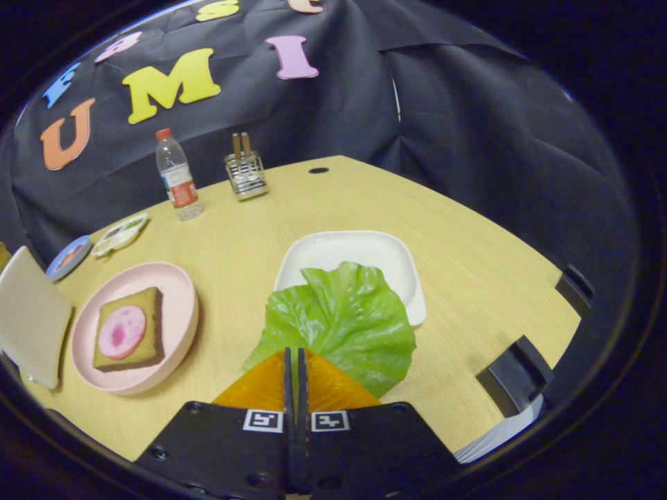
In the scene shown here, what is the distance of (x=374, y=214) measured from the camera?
35.3cm

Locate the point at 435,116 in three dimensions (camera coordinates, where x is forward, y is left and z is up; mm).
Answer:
(627, -407, 574)

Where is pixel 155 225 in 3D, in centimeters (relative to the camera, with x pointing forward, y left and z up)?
(42.0, 43.3, 7.4)

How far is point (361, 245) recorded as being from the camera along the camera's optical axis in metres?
0.28

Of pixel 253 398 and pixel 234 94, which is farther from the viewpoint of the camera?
pixel 234 94

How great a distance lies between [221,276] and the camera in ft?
0.83

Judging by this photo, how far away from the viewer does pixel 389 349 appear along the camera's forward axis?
0.444 feet

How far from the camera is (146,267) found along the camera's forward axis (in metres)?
0.22

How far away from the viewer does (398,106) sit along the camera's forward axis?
0.74 meters

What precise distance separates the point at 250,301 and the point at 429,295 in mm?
183

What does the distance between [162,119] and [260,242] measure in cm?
71.8

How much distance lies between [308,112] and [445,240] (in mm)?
764

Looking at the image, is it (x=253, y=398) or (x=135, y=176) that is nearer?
(x=253, y=398)

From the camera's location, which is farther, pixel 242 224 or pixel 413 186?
pixel 413 186

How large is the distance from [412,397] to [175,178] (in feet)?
1.72

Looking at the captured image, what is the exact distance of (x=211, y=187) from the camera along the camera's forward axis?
0.60 metres

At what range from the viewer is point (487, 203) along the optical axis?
0.63 meters
